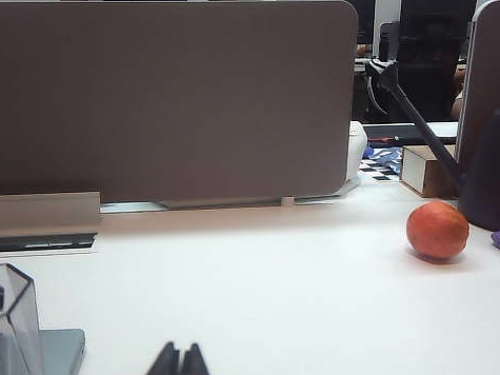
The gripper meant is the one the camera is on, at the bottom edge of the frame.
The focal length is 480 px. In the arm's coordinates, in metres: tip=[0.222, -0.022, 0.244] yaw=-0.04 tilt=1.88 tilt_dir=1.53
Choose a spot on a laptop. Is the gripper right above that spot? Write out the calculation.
Laptop: pixel (62, 353)
Spot straight below the gripper: below the picture
Offset right in the picture ≈ -0.148 m
Offset up in the picture ≈ 0.293 m
Picture right, in the arm's axes = (cos(yaw), sin(yaw)) = (cos(-0.04), sin(-0.04)) = (0.999, -0.040)
Picture up, in the arm's axes = (-sin(yaw), cos(yaw)) = (0.040, 0.999)
Move = offset right × picture right + offset up × picture up = -0.148 × (0.999, -0.040) + 0.293 × (0.040, 0.999) = (-0.136, 0.299) m
Goal = tip + move = (0.222, -0.022) + (-0.136, 0.299) = (0.086, 0.277) m
Distance to move = √((-0.136)² + 0.299²) = 0.328 m
Lined up (within 0.02 m)? 0.328 ≥ 0.02, so no
